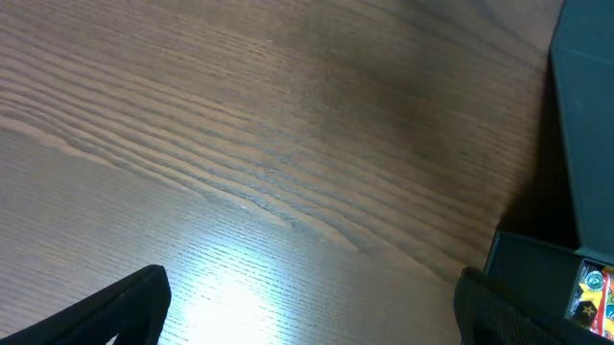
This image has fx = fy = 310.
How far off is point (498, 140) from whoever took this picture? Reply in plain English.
Maybe 267 mm.
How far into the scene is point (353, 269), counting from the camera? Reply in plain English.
265 mm.
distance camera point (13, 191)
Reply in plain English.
Around 262 mm.
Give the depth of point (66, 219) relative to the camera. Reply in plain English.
Estimated at 262 mm.
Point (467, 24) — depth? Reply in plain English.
Looks like 267 mm.
